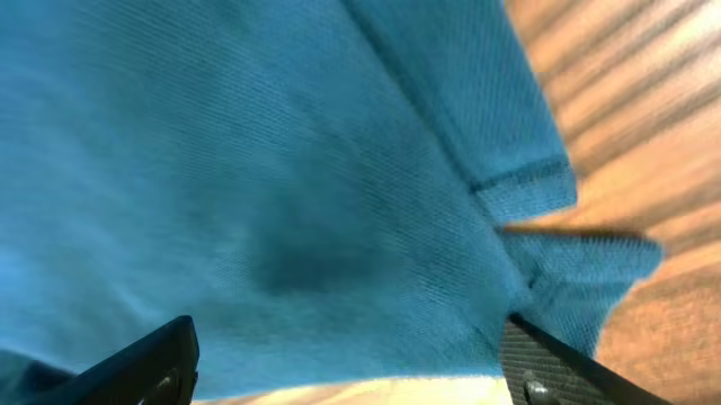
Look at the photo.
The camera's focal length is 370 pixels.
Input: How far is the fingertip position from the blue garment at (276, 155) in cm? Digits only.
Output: 5.0
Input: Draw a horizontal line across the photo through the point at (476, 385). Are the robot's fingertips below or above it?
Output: above
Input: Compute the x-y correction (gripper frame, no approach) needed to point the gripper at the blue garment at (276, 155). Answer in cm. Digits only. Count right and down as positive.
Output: -1.8, -4.6
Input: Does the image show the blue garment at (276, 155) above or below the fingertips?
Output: above
